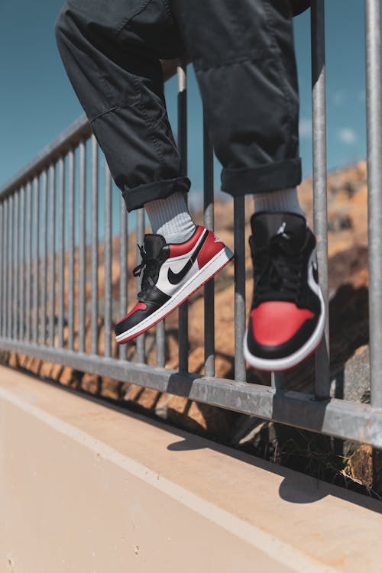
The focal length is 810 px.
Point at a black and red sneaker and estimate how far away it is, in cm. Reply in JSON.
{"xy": [283, 293], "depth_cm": 123.0}
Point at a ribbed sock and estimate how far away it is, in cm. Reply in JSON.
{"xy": [171, 218], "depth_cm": 150.3}
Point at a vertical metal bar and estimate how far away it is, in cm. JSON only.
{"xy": [184, 171], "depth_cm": 173.1}
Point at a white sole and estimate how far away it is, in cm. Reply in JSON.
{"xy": [181, 293], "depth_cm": 148.3}
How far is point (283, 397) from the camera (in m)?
1.39
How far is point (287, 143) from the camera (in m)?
1.24
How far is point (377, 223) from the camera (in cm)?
128.5
